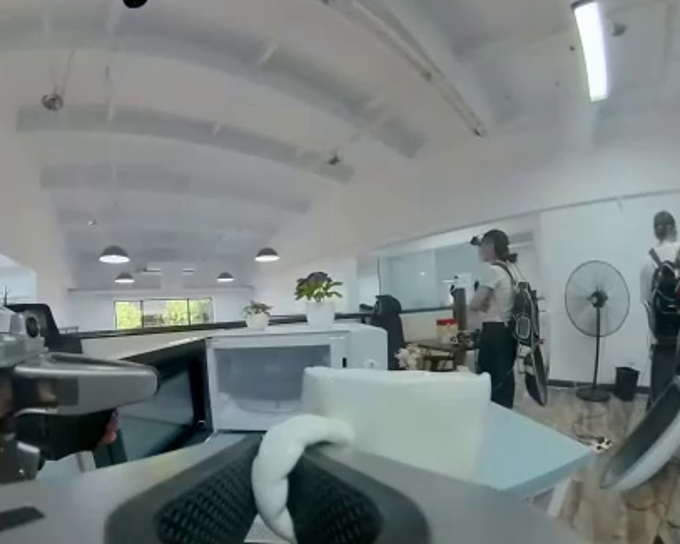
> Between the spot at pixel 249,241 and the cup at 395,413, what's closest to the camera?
the cup at 395,413
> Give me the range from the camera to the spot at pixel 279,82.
256.1 centimetres
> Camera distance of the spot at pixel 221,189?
457.9 centimetres
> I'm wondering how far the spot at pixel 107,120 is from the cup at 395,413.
423.6 centimetres
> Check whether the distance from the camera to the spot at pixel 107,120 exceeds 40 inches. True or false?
true
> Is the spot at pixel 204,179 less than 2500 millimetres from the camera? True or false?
false
